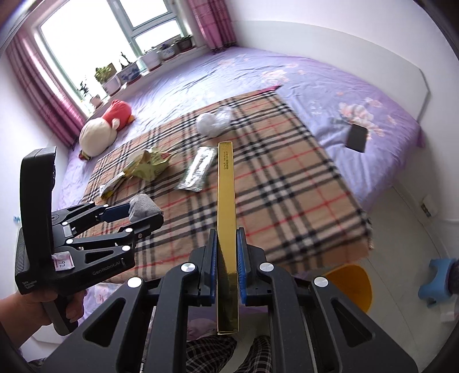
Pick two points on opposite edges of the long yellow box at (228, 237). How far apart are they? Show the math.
Real size: about 1.1 cm
Opposite edges: (217, 237), (235, 237)
Size in pixels = 235 - 217 = 18 px
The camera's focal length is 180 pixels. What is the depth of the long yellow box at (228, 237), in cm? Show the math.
Depth = focal length * real size / size in pixels = 180 * 1.1 / 18 = 11.0 cm
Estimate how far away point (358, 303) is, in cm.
38.7
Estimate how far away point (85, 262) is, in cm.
8.9
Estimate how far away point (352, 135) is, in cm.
53.5
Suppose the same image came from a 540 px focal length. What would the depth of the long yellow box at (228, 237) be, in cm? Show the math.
Depth = focal length * real size / size in pixels = 540 * 1.1 / 18 = 33.0 cm
